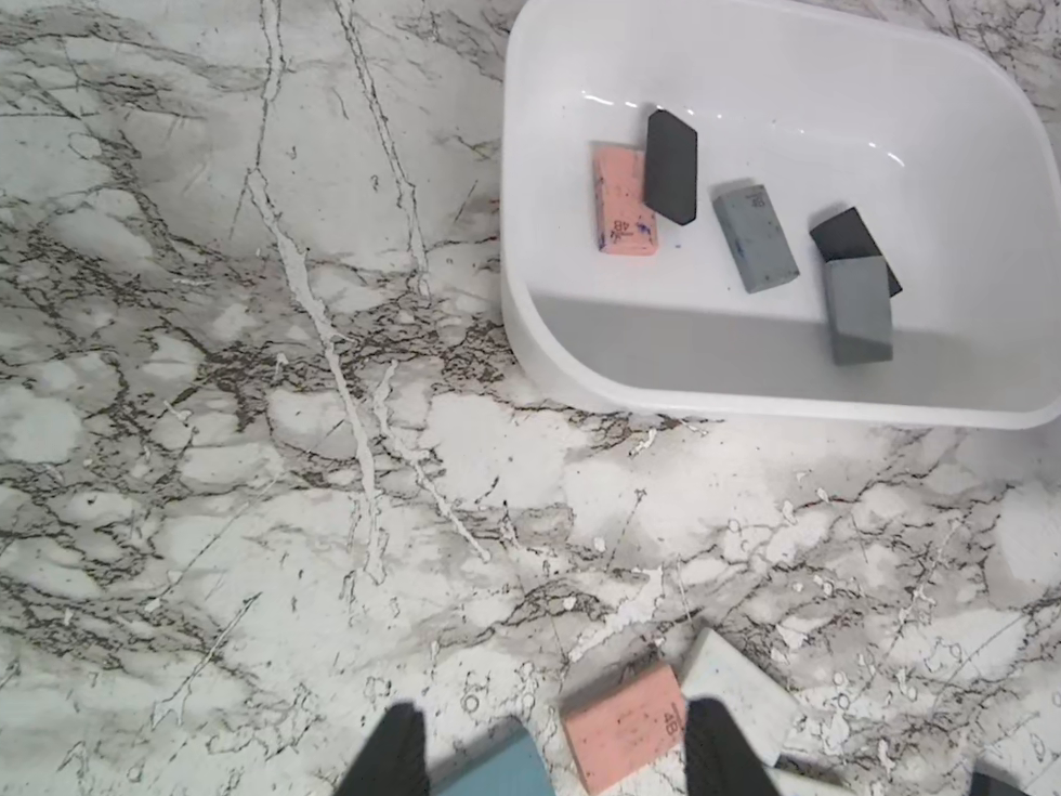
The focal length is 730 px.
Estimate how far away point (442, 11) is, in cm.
32.5
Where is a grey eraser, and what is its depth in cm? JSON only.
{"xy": [748, 217], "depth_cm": 32.5}
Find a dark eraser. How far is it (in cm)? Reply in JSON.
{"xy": [668, 144], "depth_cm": 31.9}
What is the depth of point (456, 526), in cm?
26.5
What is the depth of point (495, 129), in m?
0.32
